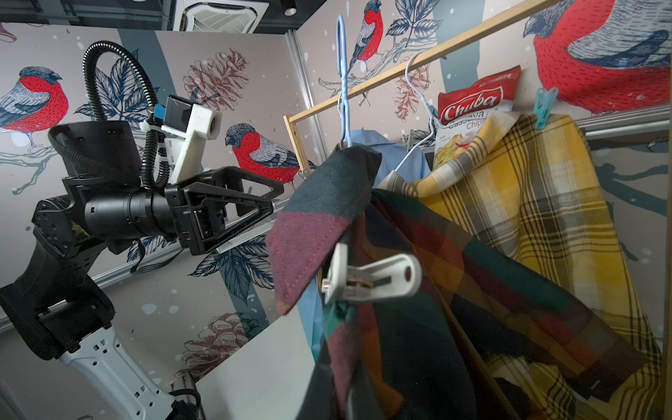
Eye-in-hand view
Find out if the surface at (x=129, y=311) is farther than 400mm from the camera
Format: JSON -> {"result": true}
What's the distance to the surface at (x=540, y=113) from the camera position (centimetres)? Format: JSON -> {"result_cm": 37.0}
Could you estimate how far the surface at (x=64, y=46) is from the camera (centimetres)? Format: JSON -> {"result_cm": 56.8}
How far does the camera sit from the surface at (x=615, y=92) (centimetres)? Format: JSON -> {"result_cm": 43.8}
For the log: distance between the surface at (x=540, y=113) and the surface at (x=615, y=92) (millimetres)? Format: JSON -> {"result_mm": 219}
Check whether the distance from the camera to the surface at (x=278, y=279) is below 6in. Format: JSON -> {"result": true}
